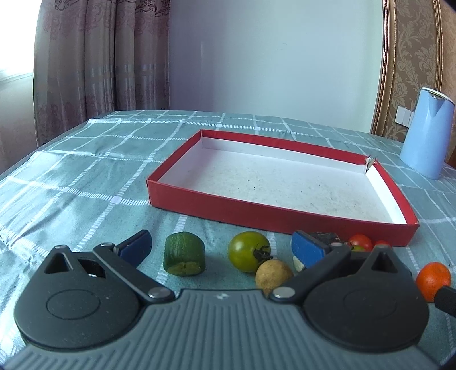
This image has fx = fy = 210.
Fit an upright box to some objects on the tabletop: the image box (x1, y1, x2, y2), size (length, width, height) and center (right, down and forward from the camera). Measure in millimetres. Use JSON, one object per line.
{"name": "green cucumber piece", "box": [163, 232, 205, 276], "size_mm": [30, 27, 24], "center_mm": [-34, 57, 159]}
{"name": "green tomato", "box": [228, 231, 272, 273], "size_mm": [31, 24, 29], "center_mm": [16, 57, 162]}

